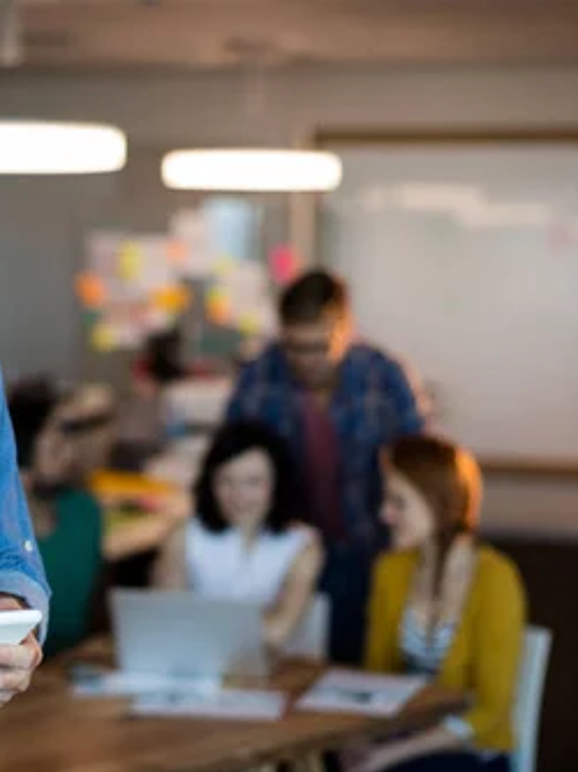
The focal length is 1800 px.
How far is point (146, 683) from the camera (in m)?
3.664
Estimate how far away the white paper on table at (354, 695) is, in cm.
360.7
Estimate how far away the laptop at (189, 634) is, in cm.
367.8
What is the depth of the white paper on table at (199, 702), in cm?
349.8
